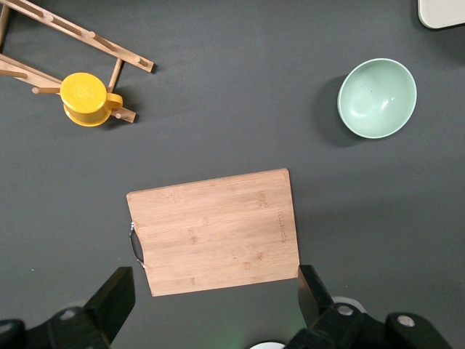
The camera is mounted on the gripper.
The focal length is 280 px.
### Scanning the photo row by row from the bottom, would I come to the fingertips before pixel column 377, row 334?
no

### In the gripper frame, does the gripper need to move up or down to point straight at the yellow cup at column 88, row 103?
up

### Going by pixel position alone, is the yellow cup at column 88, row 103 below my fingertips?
no

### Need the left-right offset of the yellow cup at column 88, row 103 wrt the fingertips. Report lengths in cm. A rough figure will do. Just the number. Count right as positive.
-22

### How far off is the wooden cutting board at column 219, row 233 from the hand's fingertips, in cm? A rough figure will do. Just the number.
42

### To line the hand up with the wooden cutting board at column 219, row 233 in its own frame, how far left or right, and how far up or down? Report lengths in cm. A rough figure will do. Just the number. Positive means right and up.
-2, -9

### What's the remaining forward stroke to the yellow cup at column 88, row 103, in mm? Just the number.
296

